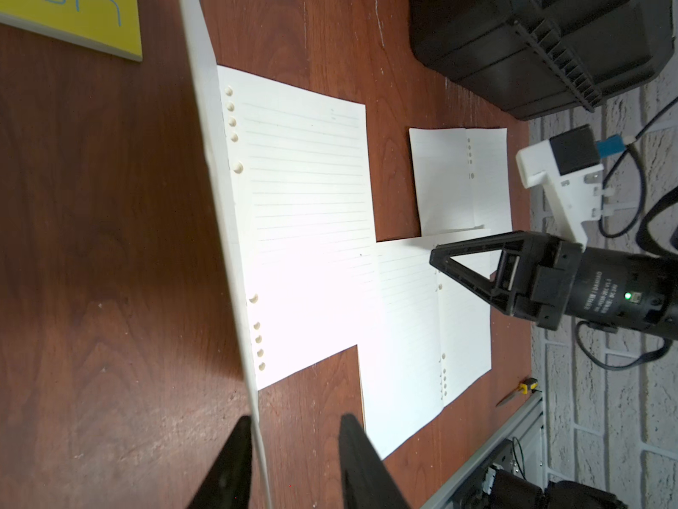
Would the page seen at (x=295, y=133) need a longer hook than the yellow notebook to pull it in to the camera? Answer: Yes.
From the viewpoint of someone looking out from the camera, is the yellow notebook on their right or left? Answer: Left.
If the picture were rotated 90 degrees to the right, would the page sit above or below the yellow notebook? Answer: Below.
With view-space z negative in front of the camera, would the page or the yellow notebook have a z of smaller magnitude? Answer the page or the yellow notebook. Answer: The yellow notebook.
With a gradient filter shading the lower part of the frame, which of the yellow notebook or the page receives heavier shading? Answer: The page.
